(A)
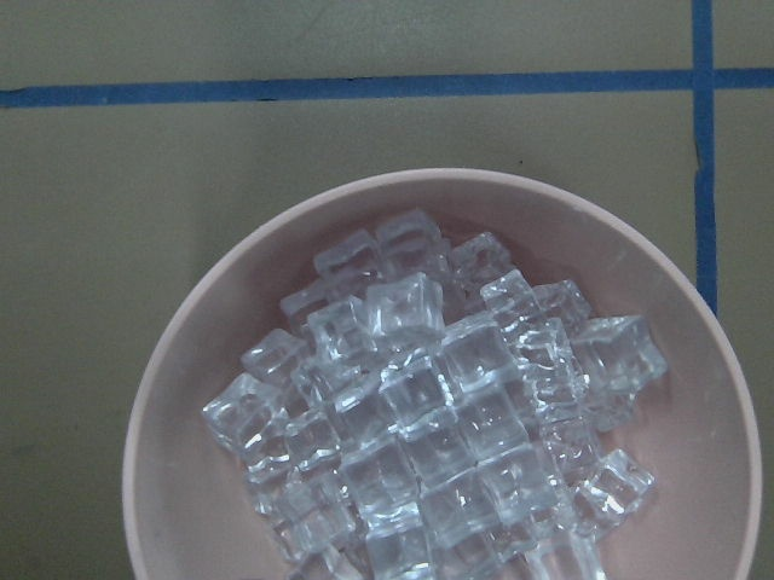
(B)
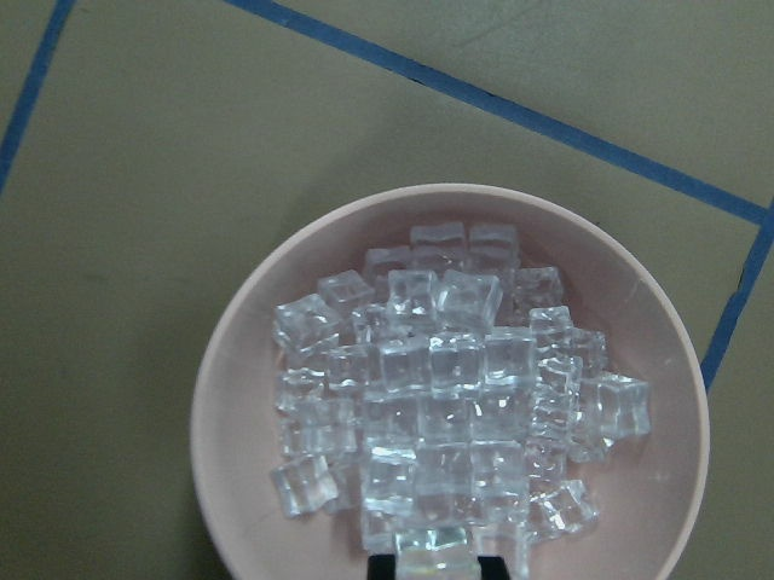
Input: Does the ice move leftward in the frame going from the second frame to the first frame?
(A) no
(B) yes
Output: A
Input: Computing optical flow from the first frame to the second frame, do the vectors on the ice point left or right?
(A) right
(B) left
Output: B
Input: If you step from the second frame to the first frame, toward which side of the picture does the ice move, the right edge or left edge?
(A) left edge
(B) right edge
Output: B
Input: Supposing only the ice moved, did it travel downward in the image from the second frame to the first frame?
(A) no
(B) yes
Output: A
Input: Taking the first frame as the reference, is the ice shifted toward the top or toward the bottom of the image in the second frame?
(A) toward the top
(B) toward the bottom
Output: B
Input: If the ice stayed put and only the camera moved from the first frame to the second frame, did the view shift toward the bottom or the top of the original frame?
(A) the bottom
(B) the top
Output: B
